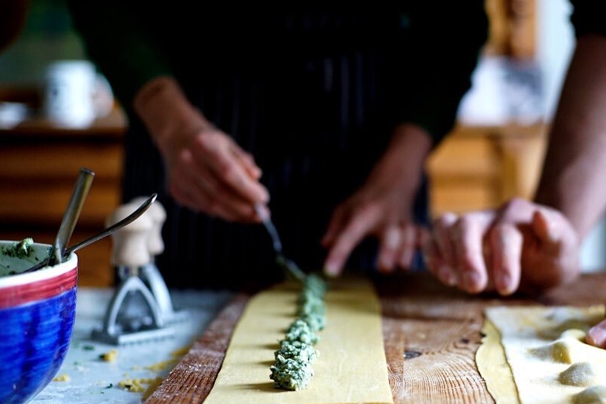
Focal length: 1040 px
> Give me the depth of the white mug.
1.92 metres.
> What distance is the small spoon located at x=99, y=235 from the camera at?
0.72 metres.
